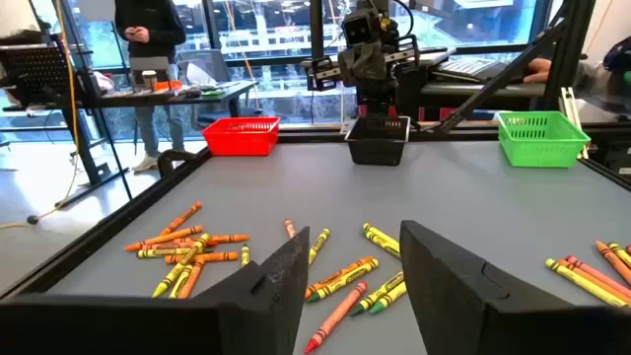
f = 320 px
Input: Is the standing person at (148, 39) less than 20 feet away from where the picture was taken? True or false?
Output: true
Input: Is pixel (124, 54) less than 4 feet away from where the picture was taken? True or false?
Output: false
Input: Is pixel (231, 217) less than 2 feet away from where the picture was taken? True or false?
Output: true
